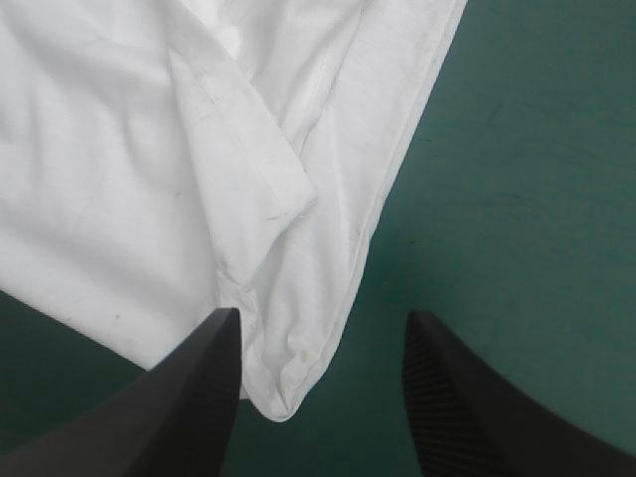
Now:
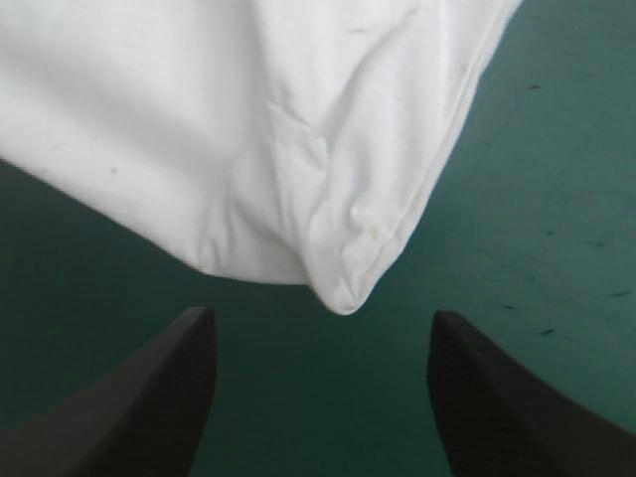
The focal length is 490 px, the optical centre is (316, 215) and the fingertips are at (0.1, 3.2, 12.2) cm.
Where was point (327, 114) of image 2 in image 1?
[253, 275]
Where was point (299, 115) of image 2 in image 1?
[233, 278]
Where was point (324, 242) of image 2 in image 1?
[258, 366]
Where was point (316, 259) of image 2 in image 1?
[253, 380]
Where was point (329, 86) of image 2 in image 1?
[254, 257]
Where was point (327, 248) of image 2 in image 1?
[262, 371]
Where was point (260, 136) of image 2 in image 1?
[217, 289]
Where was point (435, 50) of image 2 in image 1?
[337, 221]
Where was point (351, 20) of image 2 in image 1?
[267, 211]
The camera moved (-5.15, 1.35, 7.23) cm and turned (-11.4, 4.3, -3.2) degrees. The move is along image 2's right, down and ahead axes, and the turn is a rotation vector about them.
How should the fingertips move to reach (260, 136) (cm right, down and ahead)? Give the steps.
Match in image 1: (217, 289)
Lens distortion: small
With the camera's turn undone = (217, 289) rotated by (11.4, -4.3, 3.2) degrees = (178, 185)
Parallax in x = 178 − 260 = -82 px
Pixels from centre = 178 − 316 = -138 px
Depth = (focal length × move right − pixels from centre × move ahead) ÷ parallax = (490 × (-5.15) − (-138) × 7.23) ÷ (-82) = (-2523.5 − (-997.74)) ÷ (-82) = -1525.76 ÷ (-82) = 18.6 cm
Right of the camera = (x − centre x) × depth ÷ focal length = (260 − 316) × 18.6 ÷ 490 = -2.1 cm
Down from the camera = (y − centre y) × depth ÷ focal length = (136 − 215) × 18.6 ÷ 490 = -3.0 cm
Offset = (right, down, depth) − fingertips = (-2.1, -3.0, 18.6) − (0.1, 3.2, 12.2) = (-2.2, -6.2, 6.4) cm
Between the fingers? no
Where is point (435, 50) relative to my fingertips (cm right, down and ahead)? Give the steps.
Match in image 1: (337, 221)
Lens distortion: small
With the camera's turn undone = (337, 221) rotated by (11.4, -4.3, 3.2) degrees = (303, 123)
Parallax in x = 303 − 435 = -132 px
Pixels from centre = 303 − 316 = -13 px
Depth = (focal length × move right − pixels from centre × move ahead) ÷ parallax = (490 × (-5.15) − (-13) × 7.23) ÷ (-132) = (-2523.5 − (-93.99)) ÷ (-132) = -2429.51 ÷ (-132) = 18.4 cm
Right of the camera = (x − centre x) × depth ÷ focal length = (435 − 316) × 18.4 ÷ 490 = 4.5 cm
Down from the camera = (y − centre y) × depth ÷ focal length = (50 − 215) × 18.4 ÷ 490 = -6.2 cm
Offset = (right, down, depth) − fingertips = (4.5, -6.2, 18.4) − (0.1, 3.2, 12.2) = (4.4, -9.4, 6.2) cm
Between the fingers? no
